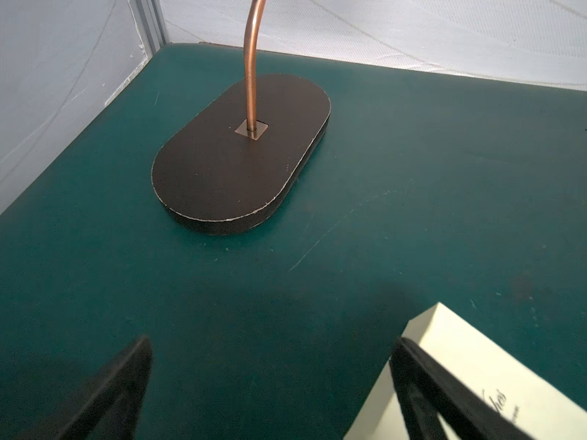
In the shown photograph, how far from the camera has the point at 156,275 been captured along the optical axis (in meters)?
0.17

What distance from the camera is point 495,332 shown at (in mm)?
169

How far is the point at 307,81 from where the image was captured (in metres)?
0.28

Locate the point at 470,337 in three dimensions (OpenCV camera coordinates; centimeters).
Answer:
(8.7, 5.4, 13.3)

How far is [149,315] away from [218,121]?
0.551ft

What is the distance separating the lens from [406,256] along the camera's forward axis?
0.628ft

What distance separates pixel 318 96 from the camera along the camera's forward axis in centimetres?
26.7

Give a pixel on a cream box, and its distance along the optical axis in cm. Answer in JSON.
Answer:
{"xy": [476, 361], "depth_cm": 12.7}

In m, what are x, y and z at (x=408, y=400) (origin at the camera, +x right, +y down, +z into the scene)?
(0.040, 0.059, 0.092)

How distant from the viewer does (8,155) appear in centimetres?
21.1

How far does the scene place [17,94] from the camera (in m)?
0.21

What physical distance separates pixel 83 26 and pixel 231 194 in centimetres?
29.8

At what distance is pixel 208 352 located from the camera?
145 mm

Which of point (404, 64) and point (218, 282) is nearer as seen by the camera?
point (218, 282)

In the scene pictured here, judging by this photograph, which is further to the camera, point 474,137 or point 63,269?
point 474,137

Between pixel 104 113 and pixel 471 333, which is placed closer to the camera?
pixel 471 333

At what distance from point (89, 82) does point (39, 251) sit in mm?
231

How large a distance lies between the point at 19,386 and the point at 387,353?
0.692ft
